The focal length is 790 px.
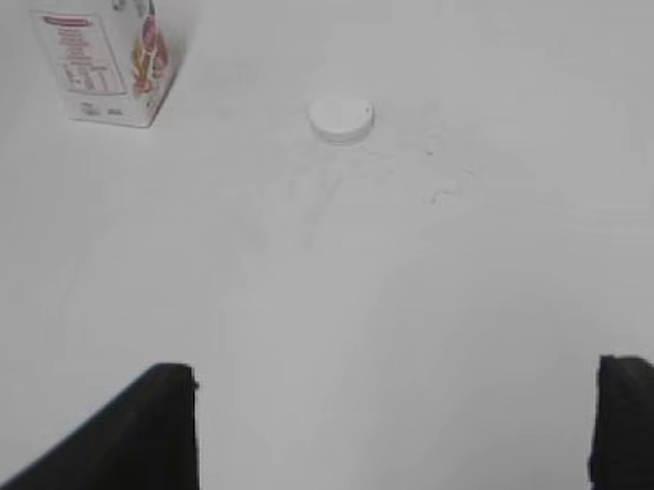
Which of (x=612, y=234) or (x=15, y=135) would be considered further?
(x=15, y=135)

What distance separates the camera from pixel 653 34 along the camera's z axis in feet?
1.768

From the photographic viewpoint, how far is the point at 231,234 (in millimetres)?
448

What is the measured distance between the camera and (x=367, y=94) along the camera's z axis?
0.514 meters

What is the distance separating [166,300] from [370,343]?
4.28 inches

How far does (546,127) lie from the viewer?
48.8cm

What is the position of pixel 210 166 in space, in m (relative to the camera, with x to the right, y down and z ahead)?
(-0.068, -0.046, 0.480)

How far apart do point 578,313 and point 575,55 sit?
0.211 metres

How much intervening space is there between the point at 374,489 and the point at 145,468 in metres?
0.270

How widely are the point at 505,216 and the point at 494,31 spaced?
0.552 feet

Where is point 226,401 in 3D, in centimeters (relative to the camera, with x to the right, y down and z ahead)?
(-4.7, 7.4, 38.4)

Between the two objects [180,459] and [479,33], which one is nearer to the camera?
[180,459]

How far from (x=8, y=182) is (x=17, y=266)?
0.063m

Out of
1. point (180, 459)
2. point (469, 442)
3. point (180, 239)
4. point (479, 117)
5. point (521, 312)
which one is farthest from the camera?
point (479, 117)

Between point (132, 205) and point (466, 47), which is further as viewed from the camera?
point (466, 47)

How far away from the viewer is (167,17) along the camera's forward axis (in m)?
0.571

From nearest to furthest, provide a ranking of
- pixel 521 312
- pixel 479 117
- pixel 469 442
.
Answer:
pixel 469 442
pixel 521 312
pixel 479 117

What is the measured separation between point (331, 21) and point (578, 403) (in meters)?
0.321

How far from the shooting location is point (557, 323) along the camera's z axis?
400 mm

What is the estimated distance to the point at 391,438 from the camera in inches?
14.47

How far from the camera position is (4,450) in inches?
14.82

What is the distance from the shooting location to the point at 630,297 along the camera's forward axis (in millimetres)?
407

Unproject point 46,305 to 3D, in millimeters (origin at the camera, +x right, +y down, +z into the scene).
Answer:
(-142, 31, 424)
